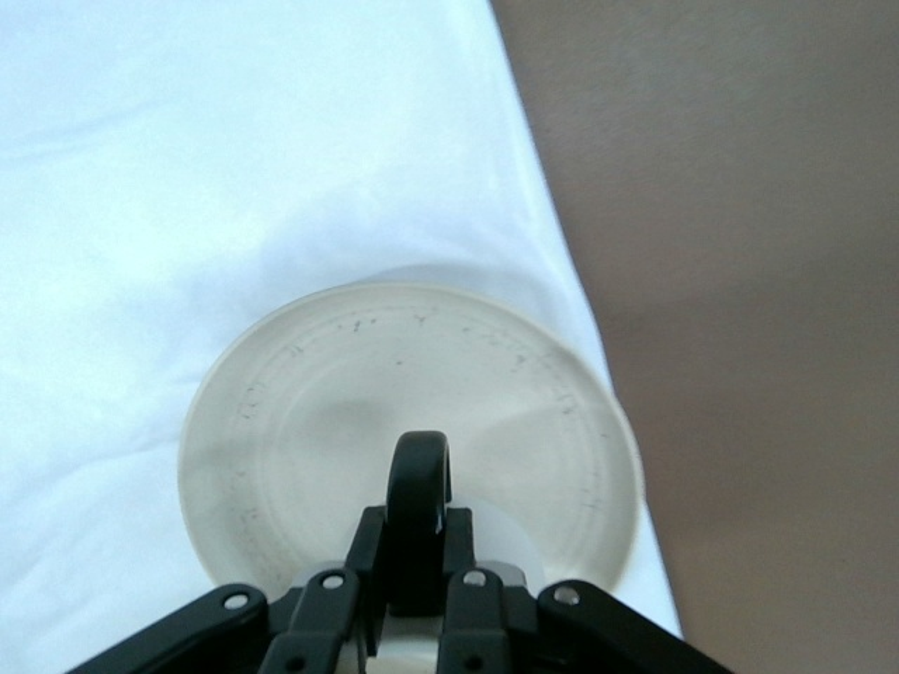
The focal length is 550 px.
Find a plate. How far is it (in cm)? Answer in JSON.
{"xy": [298, 417], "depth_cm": 28.4}
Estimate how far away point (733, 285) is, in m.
0.26
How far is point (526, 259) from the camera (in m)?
0.26
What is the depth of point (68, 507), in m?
0.31
